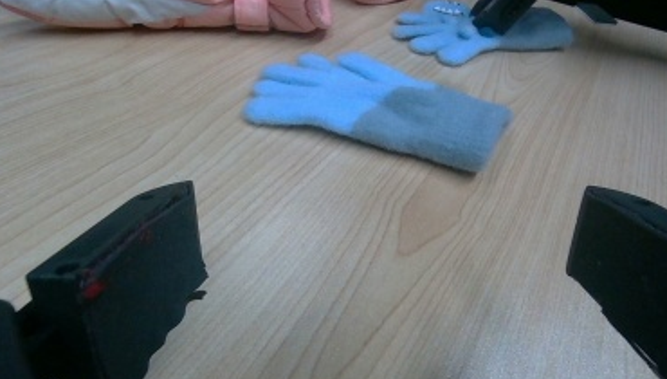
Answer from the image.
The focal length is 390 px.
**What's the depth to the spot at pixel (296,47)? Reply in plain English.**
The camera sees the spot at pixel (296,47) at a depth of 0.267 meters.

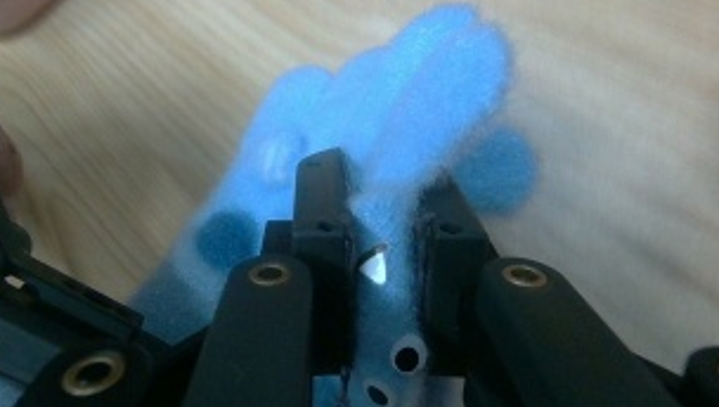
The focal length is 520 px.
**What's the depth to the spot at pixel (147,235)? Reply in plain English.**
The camera sees the spot at pixel (147,235) at a depth of 0.170 meters.

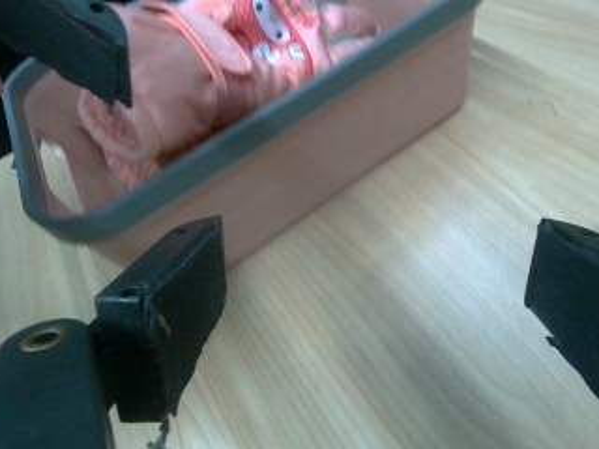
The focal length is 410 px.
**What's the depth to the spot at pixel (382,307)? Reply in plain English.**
The camera sees the spot at pixel (382,307) at a depth of 0.209 meters.

